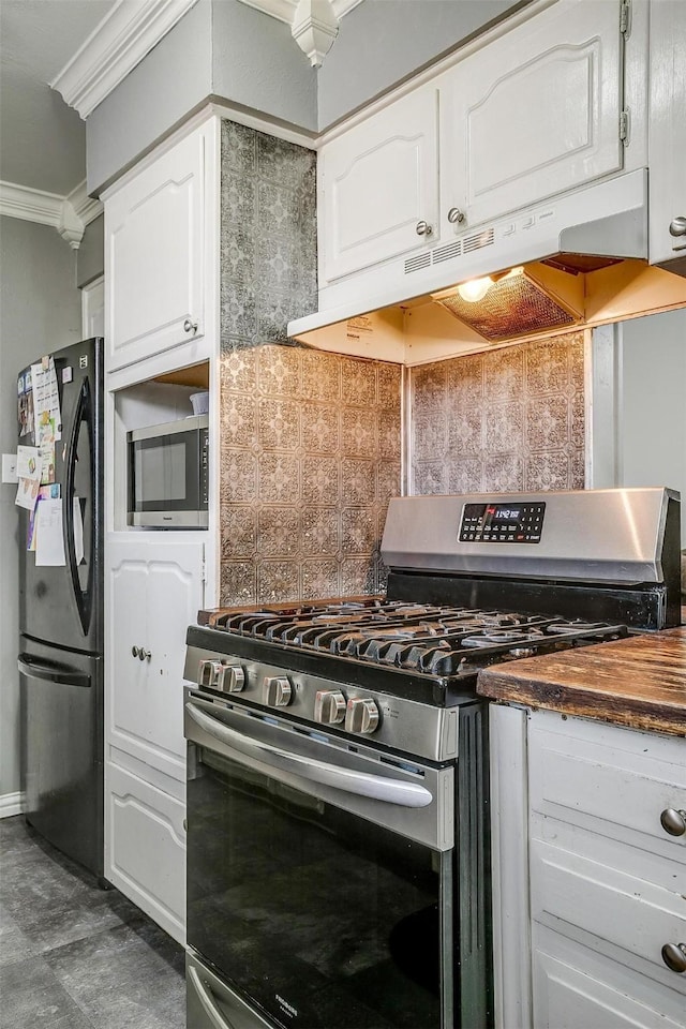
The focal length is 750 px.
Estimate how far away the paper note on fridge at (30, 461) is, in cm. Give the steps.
Edges: (28, 446), (28, 479)
True size ~ 12.1 cm
Apparent size = 479 - 446 = 33 px
Depth = focal length * true size / apparent size = 750 * 12.1 / 33 = 275.0 cm
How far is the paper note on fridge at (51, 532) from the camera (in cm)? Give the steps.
Edges: (48, 498), (50, 567)
True size ~ 23.0 cm
Apparent size = sqrt((50 - 48)**2 + (567 - 498)**2) = 69 px
Depth = focal length * true size / apparent size = 750 * 23.0 / 69 = 250.0 cm
